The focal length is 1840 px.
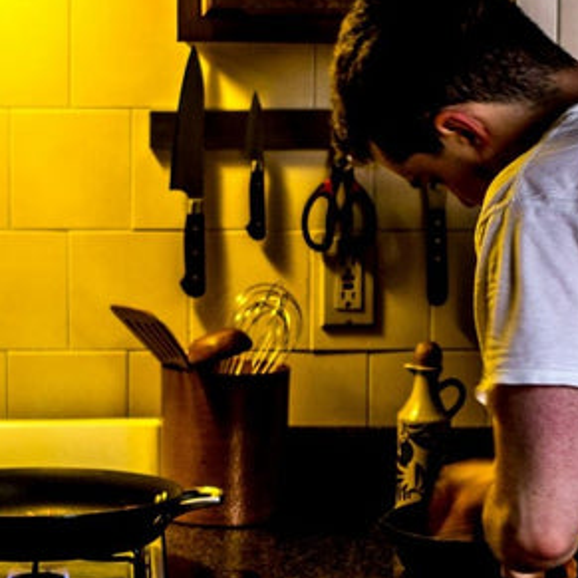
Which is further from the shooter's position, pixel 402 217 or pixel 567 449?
pixel 402 217

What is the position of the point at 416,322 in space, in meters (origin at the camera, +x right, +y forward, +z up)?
(0.20, 2.82, -0.05)

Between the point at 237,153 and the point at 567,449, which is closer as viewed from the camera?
the point at 567,449

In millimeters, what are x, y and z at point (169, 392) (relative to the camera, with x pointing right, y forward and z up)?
(-167, 2588, -145)

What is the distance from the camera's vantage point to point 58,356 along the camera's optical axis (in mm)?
2837

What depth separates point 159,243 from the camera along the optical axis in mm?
2824

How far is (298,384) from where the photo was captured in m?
2.83

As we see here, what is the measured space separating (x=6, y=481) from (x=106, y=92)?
2.07 ft

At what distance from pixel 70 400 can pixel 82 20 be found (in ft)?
1.90

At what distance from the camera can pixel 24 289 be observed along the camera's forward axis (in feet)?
9.28

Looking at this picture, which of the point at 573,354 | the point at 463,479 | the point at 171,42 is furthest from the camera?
the point at 171,42

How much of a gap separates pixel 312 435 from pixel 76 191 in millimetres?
518

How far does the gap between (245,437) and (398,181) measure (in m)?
0.50

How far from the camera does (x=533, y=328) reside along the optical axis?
1663 millimetres

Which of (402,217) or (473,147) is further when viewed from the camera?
(402,217)

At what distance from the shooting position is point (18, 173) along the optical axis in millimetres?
2812

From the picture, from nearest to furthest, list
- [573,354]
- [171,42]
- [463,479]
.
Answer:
[573,354] → [463,479] → [171,42]

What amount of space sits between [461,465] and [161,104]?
0.79 meters

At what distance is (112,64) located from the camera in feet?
9.18

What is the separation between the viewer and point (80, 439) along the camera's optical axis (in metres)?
2.77

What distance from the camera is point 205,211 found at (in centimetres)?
282

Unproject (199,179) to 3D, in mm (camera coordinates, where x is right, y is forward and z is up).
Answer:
(-132, 2731, 162)

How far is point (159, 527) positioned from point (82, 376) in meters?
0.61
